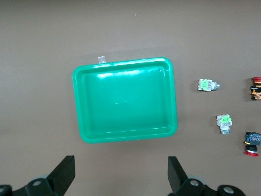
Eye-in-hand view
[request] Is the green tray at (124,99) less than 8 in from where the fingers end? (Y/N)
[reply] N
